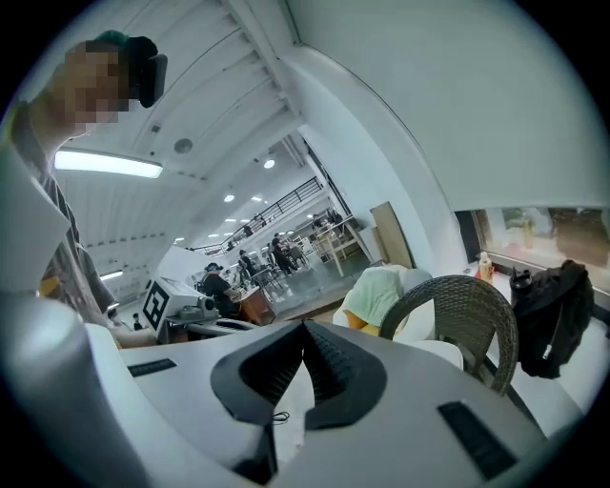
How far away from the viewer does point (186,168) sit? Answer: 1.65 m
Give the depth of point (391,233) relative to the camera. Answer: 1.26 m
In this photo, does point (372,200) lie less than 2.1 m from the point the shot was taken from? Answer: yes
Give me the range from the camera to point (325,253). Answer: 3.75 m
